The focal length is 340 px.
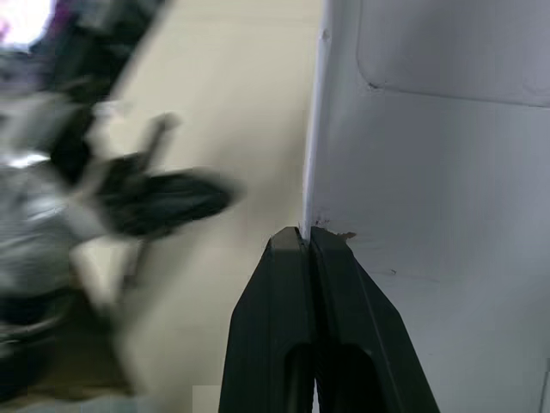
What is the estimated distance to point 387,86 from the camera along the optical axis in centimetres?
12.2

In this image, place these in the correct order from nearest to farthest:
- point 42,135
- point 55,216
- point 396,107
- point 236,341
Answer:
point 236,341 < point 396,107 < point 42,135 < point 55,216

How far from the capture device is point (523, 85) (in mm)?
121

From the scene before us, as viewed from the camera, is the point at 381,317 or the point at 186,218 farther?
the point at 186,218

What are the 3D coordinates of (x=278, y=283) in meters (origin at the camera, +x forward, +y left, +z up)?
(0.070, -0.002, -0.016)

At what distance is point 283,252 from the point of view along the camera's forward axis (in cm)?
7.9

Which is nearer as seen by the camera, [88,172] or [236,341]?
[236,341]

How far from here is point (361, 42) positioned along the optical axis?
0.121 metres

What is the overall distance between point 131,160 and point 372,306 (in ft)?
0.656

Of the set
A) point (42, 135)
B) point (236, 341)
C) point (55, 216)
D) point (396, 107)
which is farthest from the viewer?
point (55, 216)

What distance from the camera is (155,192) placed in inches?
8.58

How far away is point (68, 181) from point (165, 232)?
0.071m

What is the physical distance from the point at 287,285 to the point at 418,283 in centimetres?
6.8

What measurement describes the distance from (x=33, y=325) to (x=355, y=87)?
1.070 ft

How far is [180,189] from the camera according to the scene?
213 millimetres

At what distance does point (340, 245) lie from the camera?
0.076m

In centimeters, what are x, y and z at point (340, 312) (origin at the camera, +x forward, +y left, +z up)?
(6.3, -1.3, -2.0)

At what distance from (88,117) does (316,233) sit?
182 mm

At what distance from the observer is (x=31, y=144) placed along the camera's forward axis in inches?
6.94

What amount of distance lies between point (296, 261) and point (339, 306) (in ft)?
0.051

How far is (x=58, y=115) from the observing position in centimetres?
18.7

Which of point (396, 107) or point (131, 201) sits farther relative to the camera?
point (131, 201)

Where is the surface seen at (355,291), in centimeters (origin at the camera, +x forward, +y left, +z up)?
(6.7, -1.7, -1.7)
